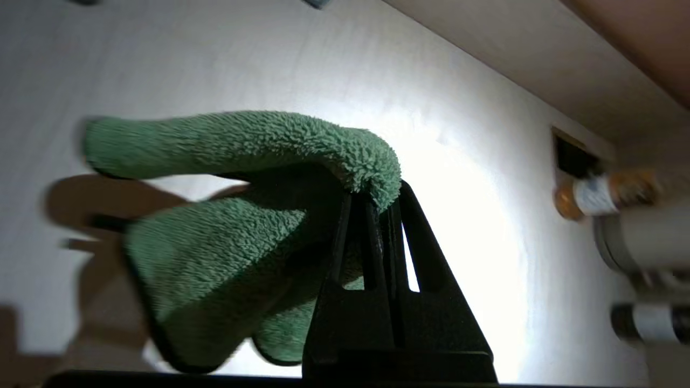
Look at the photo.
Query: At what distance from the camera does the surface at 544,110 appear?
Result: 72 centimeters
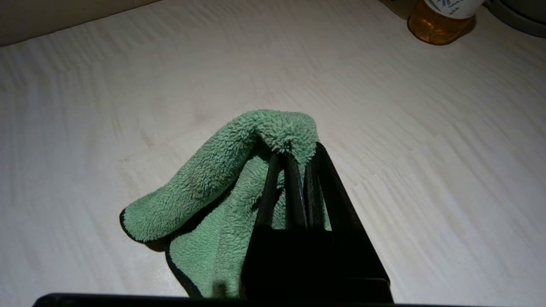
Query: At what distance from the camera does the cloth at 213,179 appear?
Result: 15 centimeters
